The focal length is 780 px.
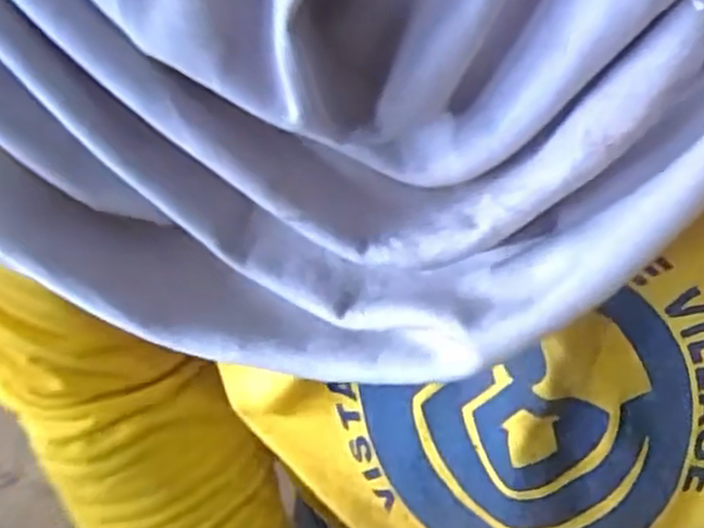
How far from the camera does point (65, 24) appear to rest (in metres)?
0.189

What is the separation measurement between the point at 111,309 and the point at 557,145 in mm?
131

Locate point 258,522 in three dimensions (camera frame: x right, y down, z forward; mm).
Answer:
(-43, 131, 427)

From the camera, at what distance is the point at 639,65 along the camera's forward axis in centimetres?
15.2

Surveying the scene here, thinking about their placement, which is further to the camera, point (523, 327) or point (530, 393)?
point (530, 393)

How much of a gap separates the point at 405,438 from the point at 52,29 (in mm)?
186

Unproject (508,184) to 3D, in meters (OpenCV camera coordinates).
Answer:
(0.038, -0.019, 0.179)

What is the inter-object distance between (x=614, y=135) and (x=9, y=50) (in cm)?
14.0

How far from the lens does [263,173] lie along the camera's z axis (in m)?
0.200

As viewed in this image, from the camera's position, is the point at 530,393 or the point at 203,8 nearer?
the point at 203,8

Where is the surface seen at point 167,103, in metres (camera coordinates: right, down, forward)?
(-0.041, -0.038, 0.195)

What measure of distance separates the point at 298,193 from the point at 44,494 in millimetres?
1385

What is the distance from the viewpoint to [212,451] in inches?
16.44

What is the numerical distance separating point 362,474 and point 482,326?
16.8 centimetres

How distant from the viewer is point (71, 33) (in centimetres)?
18.9

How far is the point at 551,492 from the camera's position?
0.887 feet

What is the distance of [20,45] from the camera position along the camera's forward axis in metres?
0.198

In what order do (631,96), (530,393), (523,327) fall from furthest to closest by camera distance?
1. (530,393)
2. (523,327)
3. (631,96)

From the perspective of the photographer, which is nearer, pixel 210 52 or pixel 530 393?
pixel 210 52

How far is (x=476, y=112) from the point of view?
0.189 m

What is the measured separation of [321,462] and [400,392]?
6.3 cm

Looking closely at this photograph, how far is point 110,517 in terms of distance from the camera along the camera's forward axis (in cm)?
40.5

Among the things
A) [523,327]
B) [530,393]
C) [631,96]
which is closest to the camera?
[631,96]
